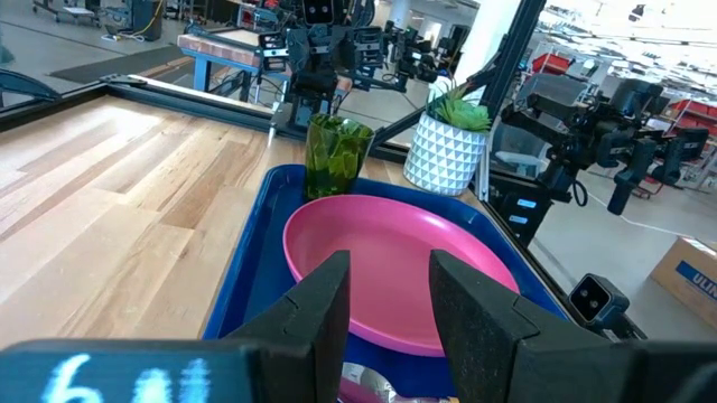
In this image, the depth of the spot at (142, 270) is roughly 0.320 meters.
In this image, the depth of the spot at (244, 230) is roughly 0.385 meters.
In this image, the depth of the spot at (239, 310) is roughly 0.301 meters.
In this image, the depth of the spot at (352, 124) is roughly 0.496 meters.
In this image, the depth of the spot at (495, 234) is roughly 0.538 meters.
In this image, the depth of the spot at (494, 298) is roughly 0.074 meters.
